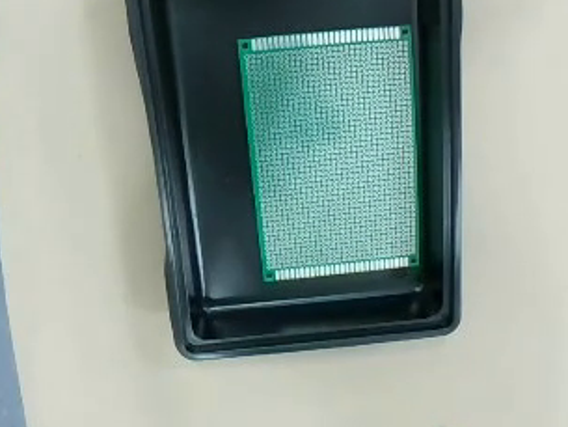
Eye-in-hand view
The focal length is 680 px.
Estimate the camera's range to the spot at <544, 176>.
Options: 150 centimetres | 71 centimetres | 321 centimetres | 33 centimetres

33 centimetres

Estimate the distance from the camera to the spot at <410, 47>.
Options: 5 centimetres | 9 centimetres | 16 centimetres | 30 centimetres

30 centimetres

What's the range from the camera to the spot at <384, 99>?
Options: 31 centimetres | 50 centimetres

31 centimetres

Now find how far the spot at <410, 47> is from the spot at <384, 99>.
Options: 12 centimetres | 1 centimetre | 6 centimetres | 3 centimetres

3 centimetres

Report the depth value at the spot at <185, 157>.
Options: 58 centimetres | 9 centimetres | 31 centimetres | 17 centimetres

31 centimetres

